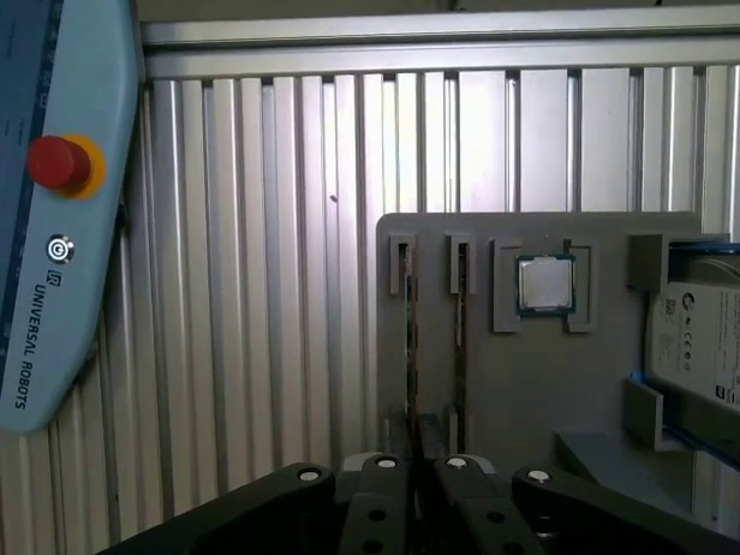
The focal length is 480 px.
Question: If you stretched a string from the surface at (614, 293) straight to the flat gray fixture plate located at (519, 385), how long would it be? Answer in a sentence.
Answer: The distance of the surface at (614, 293) from the flat gray fixture plate located at (519, 385) is about 84 mm.

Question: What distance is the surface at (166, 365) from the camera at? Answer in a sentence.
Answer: From the lens, the surface at (166, 365) is about 321 mm away.

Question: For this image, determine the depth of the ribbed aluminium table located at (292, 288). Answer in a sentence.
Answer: From the viewpoint of this photo, the ribbed aluminium table located at (292, 288) is 314 mm away.

